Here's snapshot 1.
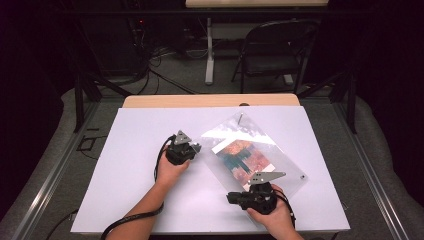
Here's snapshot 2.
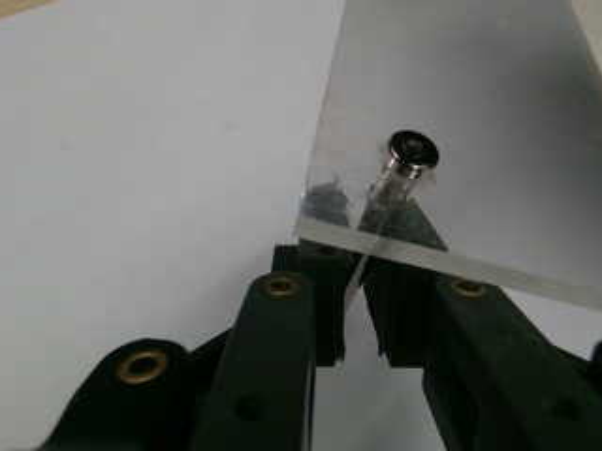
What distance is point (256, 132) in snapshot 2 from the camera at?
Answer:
It's 17.0 cm away.
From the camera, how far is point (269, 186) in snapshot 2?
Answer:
It's about 15.3 cm away.
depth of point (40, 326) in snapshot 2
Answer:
About 12.3 cm from the camera.
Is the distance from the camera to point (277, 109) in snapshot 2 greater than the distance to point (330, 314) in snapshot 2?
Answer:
Yep
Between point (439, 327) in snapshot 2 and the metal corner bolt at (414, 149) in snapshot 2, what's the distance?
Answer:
Somewhere around 3.7 cm.
